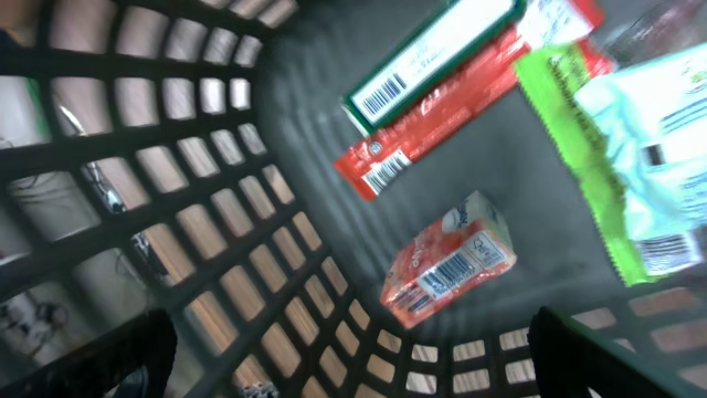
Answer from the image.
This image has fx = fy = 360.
Going sideways from the right border of the picture to the barcode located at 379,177, would the path cross the green sachet located at 556,70's horizontal position?
(a) no
(b) yes
(b)
Is the x-value of the green sachet located at 556,70 larger than that of the barcode in the image?
(a) yes
(b) no
(a)
Relative to the packet located at 457,254, is a leftward gripper move in the camera view a move away from or toward it?
(a) toward
(b) away from
(b)
Which answer, right or left, is the mistaken side of the gripper where the packet located at 457,254 sits in the camera view?
(a) left
(b) right
(a)
